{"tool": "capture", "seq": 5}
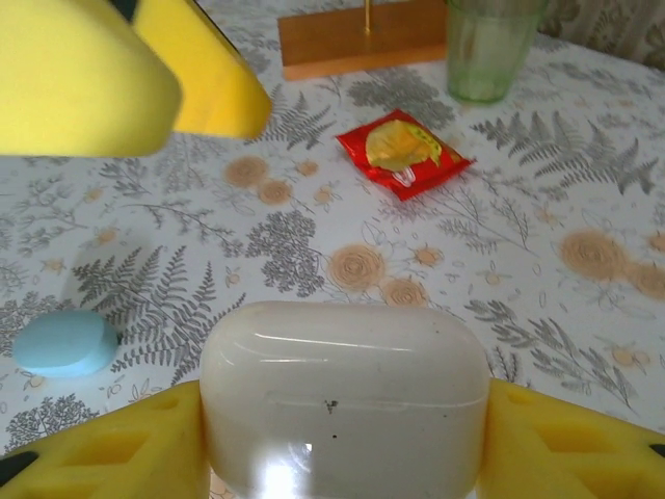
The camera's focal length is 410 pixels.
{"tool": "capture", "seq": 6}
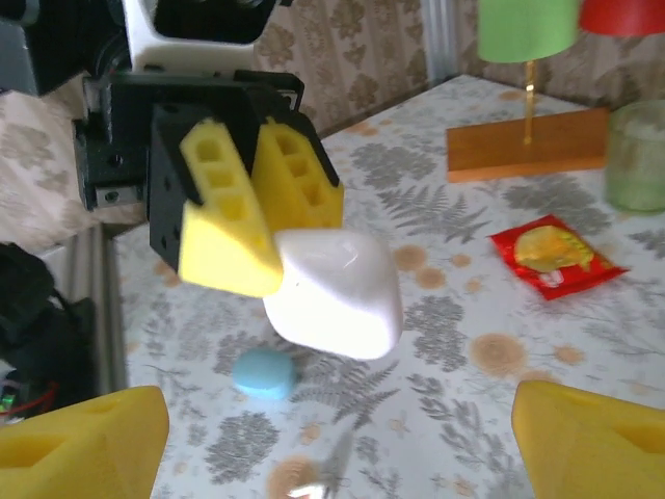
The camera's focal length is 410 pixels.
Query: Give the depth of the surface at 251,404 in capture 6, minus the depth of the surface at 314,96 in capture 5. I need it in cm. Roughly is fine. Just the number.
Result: -7
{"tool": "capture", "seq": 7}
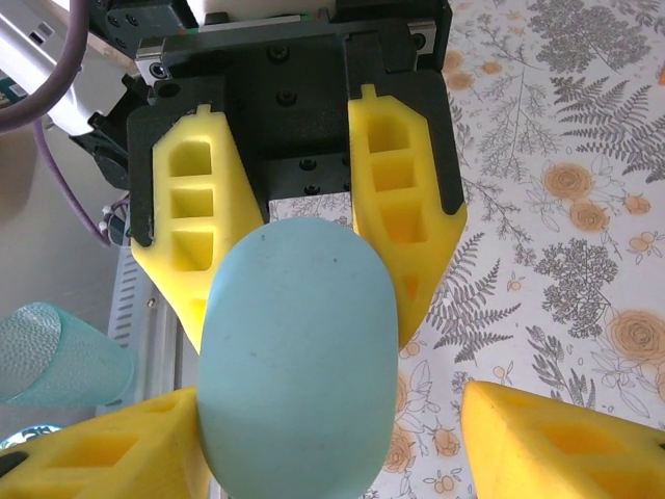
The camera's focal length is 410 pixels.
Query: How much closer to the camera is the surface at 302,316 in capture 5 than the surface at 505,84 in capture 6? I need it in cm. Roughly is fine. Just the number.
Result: 66
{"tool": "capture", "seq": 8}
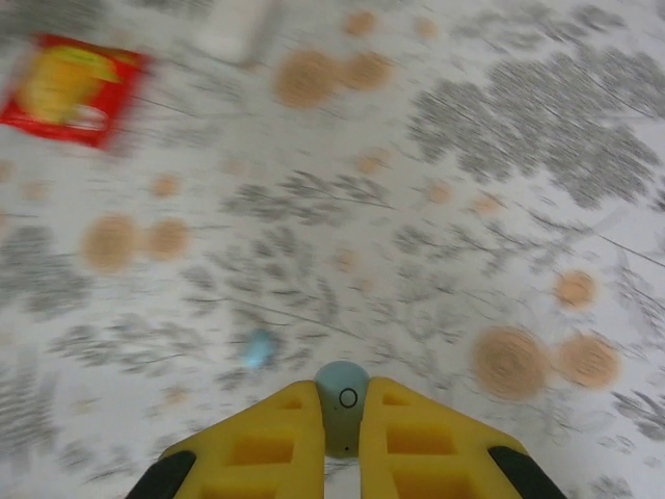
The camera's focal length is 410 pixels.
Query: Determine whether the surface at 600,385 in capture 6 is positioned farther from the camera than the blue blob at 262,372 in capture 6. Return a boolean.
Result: False
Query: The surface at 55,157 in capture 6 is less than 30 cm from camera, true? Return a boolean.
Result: False
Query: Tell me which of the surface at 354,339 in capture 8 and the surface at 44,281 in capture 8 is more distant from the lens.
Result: surface at 44,281 in capture 8
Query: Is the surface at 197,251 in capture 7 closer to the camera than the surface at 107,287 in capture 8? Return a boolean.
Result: True
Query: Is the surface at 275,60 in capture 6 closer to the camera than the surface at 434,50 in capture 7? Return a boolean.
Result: False
